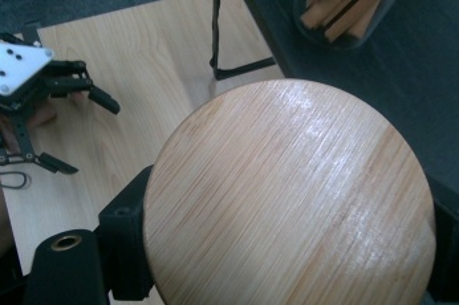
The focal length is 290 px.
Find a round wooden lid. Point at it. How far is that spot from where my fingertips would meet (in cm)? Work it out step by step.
Where the fingertips would meet: at (277, 181), depth ≈ 11.2 cm
Round wooden lid: at (288, 199), depth ≈ 7.1 cm
Forward = object depth - fingertip depth = 7.1 - 11.2 = -4.1 cm
Right of the fingertips ≈ 0.0 cm
Down from the fingertips ≈ 0.2 cm
Distance = sqrt(forward^2 + right^2 + down^2) = sqrt((-4.1)^2 + 0.0^2 + 0.2^2) = 4.1 cm
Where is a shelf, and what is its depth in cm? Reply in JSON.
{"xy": [439, 73], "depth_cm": 22.5}
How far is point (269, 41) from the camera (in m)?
0.223
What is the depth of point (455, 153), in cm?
20.6
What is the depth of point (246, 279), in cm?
6.6
